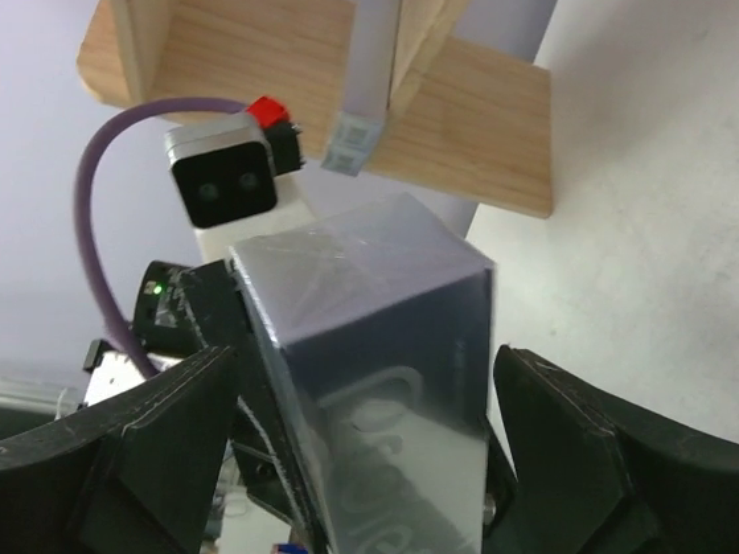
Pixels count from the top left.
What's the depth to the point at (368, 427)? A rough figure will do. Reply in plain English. Around 123 millimeters.
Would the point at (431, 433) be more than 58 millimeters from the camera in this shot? Yes
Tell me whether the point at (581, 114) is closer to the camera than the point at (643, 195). No
